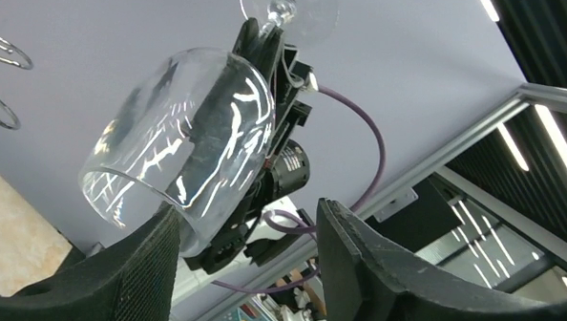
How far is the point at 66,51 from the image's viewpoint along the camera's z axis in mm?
749

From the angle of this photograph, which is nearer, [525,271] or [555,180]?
[555,180]

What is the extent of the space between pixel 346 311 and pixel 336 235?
0.020m

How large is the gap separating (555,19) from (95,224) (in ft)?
9.118

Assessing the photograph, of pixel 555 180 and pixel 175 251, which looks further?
pixel 555 180

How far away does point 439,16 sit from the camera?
32.24 inches

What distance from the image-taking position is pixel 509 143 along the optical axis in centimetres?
403.7

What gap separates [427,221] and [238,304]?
0.484 m

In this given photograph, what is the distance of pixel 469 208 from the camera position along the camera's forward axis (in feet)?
16.211

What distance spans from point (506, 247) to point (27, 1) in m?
4.939

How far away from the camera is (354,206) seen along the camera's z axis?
90.8 cm

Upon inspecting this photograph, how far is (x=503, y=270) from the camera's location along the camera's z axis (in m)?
4.484

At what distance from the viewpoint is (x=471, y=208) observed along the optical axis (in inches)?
194.23

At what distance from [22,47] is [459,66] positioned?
0.857m

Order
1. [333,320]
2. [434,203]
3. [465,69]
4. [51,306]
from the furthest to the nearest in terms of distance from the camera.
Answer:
1. [434,203]
2. [465,69]
3. [333,320]
4. [51,306]

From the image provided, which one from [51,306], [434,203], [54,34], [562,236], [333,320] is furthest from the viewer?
[562,236]

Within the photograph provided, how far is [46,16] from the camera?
72.6 centimetres

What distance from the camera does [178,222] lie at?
0.140m

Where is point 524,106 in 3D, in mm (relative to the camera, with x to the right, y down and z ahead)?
(496, -112, 884)

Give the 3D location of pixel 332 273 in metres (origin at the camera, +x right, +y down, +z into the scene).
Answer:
(0.014, 0.033, 0.122)

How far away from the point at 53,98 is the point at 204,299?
1.800 ft

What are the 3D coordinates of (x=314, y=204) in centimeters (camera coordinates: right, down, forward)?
(6.5, 9.7, 91.4)

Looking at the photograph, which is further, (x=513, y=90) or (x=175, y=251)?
(x=513, y=90)
